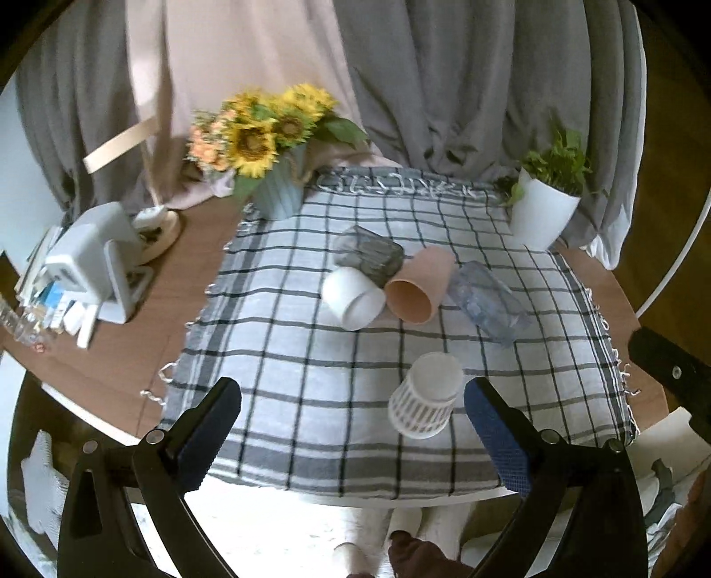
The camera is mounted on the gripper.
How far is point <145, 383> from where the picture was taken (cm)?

Approximately 30.9 cm

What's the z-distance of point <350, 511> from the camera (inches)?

Approximately 30.7 in

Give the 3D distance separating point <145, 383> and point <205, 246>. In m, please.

Approximately 0.307 m

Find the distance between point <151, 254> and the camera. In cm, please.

Approximately 47.0 cm

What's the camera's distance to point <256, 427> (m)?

Approximately 0.281 m

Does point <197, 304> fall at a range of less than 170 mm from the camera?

No

